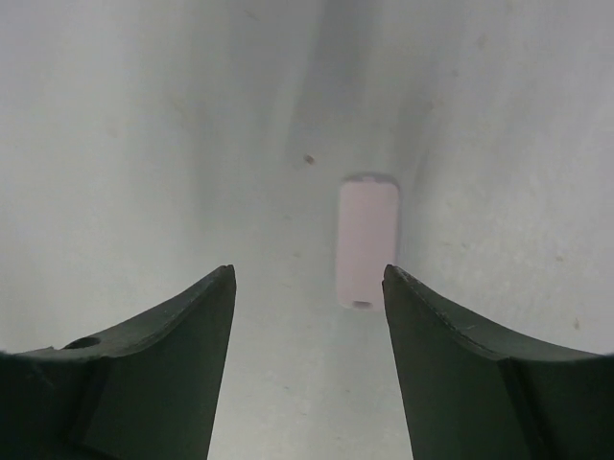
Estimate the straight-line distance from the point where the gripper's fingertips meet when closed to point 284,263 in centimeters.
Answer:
4.6

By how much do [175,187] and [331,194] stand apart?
0.08m

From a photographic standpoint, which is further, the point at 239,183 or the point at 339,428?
the point at 339,428

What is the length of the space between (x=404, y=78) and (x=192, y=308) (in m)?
0.13

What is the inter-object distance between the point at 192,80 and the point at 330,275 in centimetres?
11.6

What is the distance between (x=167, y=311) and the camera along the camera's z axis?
0.10 m

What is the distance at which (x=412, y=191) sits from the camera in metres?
0.17

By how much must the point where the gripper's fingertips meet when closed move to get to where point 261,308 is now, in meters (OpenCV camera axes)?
(-0.026, 0.024, 0.055)

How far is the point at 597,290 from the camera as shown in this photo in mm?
169

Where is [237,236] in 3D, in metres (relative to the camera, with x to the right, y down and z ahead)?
(-0.038, 0.002, 0.195)

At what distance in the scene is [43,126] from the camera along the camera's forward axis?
203 millimetres

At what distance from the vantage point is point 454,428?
3.02 inches

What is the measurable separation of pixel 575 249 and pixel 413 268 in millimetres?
71

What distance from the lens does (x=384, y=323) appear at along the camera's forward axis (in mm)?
193

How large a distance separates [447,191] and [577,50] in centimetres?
7.3

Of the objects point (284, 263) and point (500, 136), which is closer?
point (500, 136)

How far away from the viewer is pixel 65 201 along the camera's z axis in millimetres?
213

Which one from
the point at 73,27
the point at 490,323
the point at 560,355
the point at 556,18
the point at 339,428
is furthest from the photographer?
the point at 339,428

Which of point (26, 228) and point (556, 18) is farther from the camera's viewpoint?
point (26, 228)

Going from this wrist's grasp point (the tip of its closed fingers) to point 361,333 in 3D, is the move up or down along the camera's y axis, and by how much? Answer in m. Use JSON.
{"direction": "down", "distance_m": 0.037}

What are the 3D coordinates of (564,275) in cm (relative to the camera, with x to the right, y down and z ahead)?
(11.6, 2.0, 17.0)

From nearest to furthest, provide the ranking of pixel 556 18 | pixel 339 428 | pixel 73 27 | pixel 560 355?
pixel 560 355 → pixel 556 18 → pixel 73 27 → pixel 339 428

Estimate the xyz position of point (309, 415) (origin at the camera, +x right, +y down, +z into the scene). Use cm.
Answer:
(-0.1, 10.8, 22.1)

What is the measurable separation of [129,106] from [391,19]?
0.13 m

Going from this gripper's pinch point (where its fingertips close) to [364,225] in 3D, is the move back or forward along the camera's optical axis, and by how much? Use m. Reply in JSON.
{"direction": "forward", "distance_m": 0.031}

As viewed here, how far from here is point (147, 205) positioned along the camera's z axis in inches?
7.95

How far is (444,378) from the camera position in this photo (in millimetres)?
81
